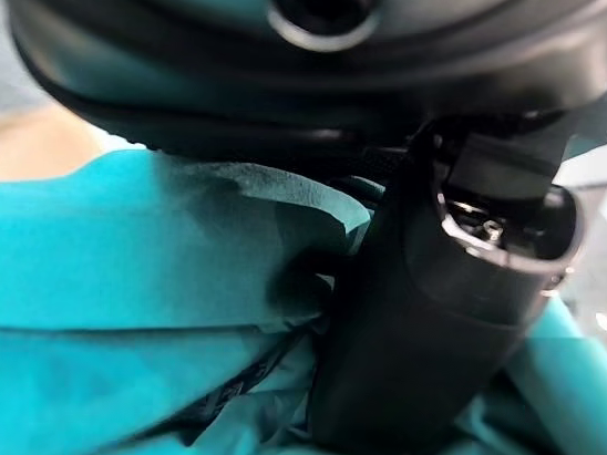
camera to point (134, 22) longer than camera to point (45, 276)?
no
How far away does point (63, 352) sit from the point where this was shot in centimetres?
8.0 cm
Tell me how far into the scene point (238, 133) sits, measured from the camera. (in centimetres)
6.7 cm
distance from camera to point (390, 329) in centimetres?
7.1 cm
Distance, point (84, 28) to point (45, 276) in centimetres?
6.2 cm
